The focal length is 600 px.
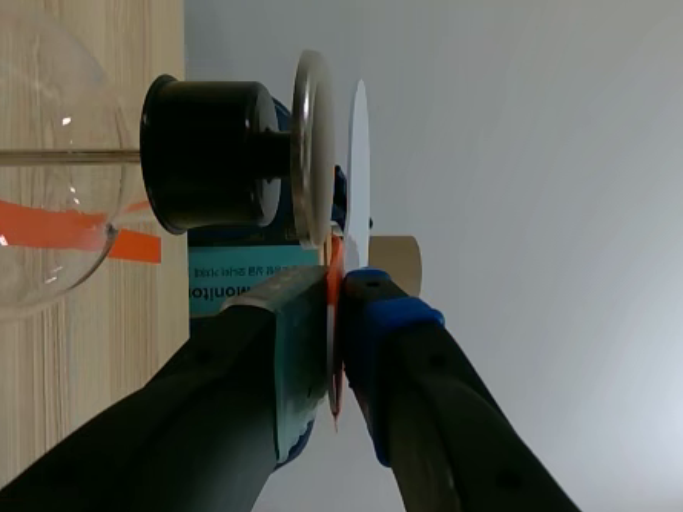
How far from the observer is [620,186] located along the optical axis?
1.02 metres

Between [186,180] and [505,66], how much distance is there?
0.84 metres

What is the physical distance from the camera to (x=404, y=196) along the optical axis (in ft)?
3.50

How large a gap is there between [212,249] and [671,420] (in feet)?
4.62

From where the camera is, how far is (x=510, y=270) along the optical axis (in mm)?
1168

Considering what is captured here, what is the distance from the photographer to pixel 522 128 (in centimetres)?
95.6

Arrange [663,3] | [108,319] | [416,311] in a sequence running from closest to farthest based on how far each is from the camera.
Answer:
1. [416,311]
2. [108,319]
3. [663,3]

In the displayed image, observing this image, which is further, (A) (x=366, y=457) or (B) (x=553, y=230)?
(A) (x=366, y=457)

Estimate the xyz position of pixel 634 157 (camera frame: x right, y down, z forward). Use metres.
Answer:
(0.495, -0.168, 0.976)

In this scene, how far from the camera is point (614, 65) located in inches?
34.42

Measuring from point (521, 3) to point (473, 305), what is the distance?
24.42 inches

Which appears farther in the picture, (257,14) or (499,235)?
(499,235)

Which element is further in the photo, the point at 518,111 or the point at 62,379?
the point at 518,111

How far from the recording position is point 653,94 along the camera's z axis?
899 millimetres

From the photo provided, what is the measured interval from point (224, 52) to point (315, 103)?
32.72 inches

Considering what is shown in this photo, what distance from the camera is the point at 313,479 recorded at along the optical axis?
1783 mm

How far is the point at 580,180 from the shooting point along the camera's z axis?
1.01 m

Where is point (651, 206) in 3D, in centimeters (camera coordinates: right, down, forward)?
(56.1, -9.1, 104.2)

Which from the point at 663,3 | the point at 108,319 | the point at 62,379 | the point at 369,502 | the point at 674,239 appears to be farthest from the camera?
the point at 369,502

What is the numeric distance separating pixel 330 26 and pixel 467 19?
195 millimetres

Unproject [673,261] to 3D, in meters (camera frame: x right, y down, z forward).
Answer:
(0.652, 0.010, 1.124)

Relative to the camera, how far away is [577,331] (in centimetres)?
127.9

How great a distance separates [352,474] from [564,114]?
1.24m
